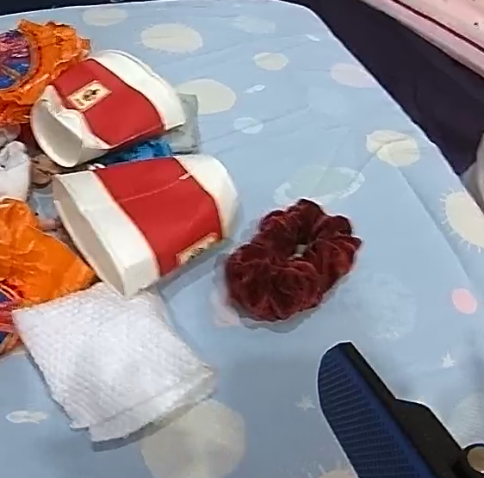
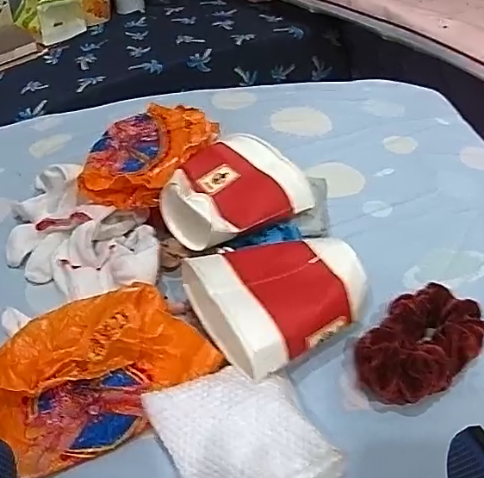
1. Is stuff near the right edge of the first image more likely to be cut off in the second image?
yes
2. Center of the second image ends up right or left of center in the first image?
left
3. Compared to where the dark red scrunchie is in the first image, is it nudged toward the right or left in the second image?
right
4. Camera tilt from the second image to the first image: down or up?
down
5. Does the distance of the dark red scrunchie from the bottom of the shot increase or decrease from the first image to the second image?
decrease
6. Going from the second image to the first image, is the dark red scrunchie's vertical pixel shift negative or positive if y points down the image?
negative
